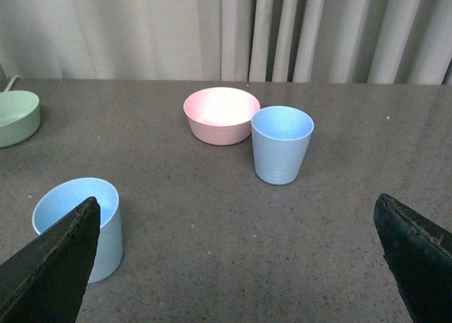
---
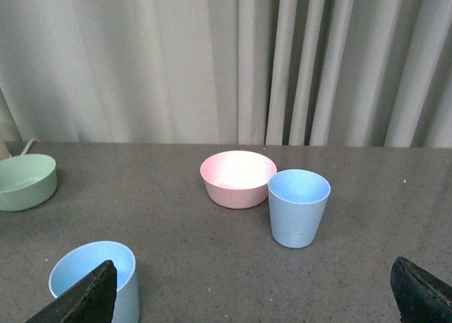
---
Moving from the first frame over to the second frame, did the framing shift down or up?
up
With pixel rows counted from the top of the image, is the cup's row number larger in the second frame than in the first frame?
yes
